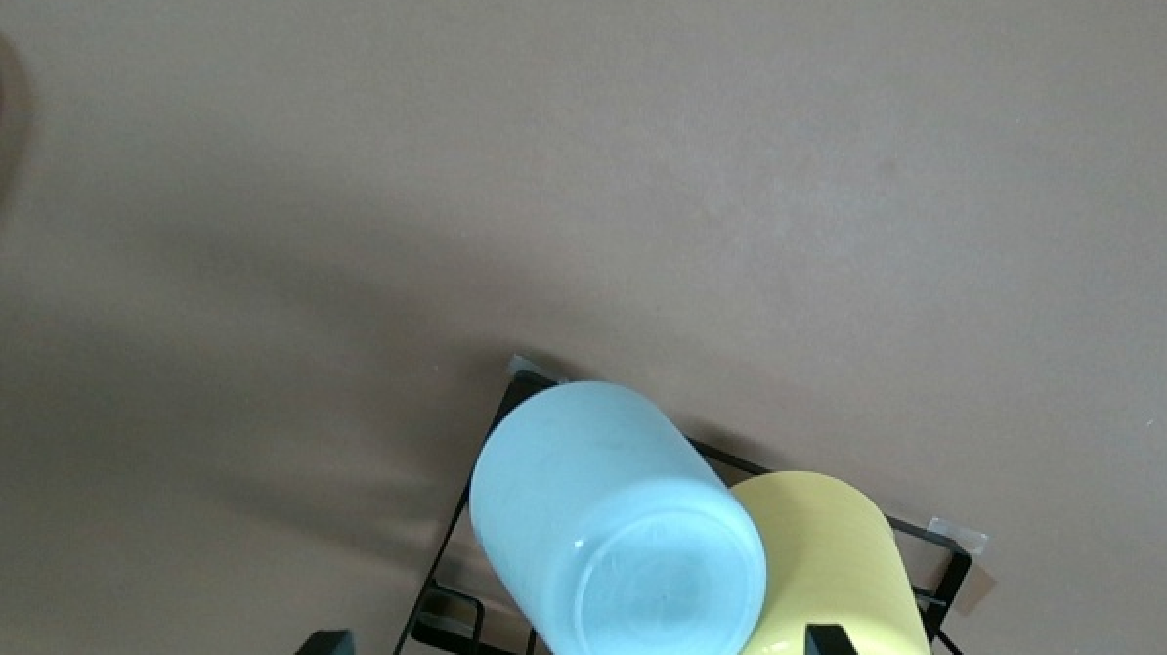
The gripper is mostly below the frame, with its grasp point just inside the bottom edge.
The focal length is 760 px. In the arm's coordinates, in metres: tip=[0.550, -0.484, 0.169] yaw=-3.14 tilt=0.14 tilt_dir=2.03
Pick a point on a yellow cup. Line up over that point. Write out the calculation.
Yellow cup: at (835, 566)
Where the gripper would land: (583, 590)
Offset right in the image ≈ 0.075 m
Offset up in the image ≈ -0.015 m (measured in the arm's xy plane; from this camera angle, the point appears above the landing spot)
Image right, in the arm's axes = (cos(yaw), sin(yaw)) = (cos(-3.14), sin(-3.14)) = (-1.000, -0.002)
Image up, in the arm's axes = (-sin(yaw), cos(yaw)) = (0.002, -1.000)
Move = offset right · image right + offset up · image up = 0.075 · (-1.000, -0.002) + (-0.015) · (0.002, -1.000) = (-0.075, 0.015) m
Goal = tip + move = (0.550, -0.484) + (-0.075, 0.015) = (0.475, -0.469) m
Length of the move = √((-0.075)² + 0.015²) = 0.076 m
Lined up before the move (within 0.02 m)? 0.076 ≥ 0.02, so no
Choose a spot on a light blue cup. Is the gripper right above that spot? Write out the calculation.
Light blue cup: at (614, 536)
Where the gripper would land: (583, 590)
Offset right in the image ≈ 0.008 m
Offset up in the image ≈ 0.013 m
Image right, in the arm's axes = (cos(yaw), sin(yaw)) = (cos(-3.14), sin(-3.14)) = (-1.000, -0.002)
Image up, in the arm's axes = (-sin(yaw), cos(yaw)) = (0.002, -1.000)
Move = offset right · image right + offset up · image up = 0.008 · (-1.000, -0.002) + 0.013 · (0.002, -1.000) = (-0.008, -0.013) m
Goal = tip + move = (0.550, -0.484) + (-0.008, -0.013) = (0.542, -0.497) m
Length of the move = √((-0.008)² + (-0.013)²) = 0.015 m
Lined up (within 0.02 m)? 0.015 < 0.02, so yes
